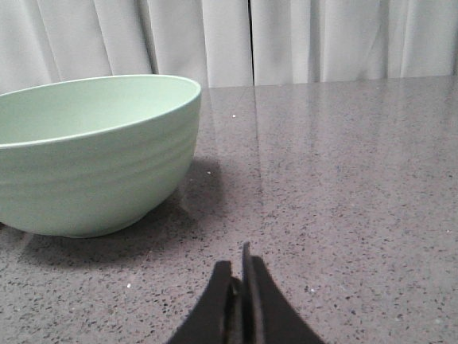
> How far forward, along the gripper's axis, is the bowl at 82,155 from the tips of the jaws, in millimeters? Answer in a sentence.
Ignoring sideways offset, the bowl at 82,155 is ahead of the fingertips along the gripper's axis by 118 millimeters.
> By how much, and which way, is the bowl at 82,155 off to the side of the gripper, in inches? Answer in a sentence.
The sideways correction needed to align the end effector with the bowl at 82,155 is 3.6 inches to the left.
